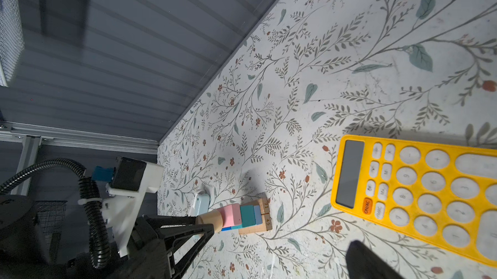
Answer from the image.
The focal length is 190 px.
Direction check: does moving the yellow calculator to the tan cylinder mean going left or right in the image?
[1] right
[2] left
[2] left

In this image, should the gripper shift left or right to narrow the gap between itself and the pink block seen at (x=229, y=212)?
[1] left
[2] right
[1] left

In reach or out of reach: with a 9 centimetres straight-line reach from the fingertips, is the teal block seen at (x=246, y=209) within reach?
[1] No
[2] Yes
[1] No

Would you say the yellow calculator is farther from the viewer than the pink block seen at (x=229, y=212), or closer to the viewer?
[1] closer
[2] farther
[1] closer

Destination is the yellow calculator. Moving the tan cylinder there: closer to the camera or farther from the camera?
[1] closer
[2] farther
[1] closer

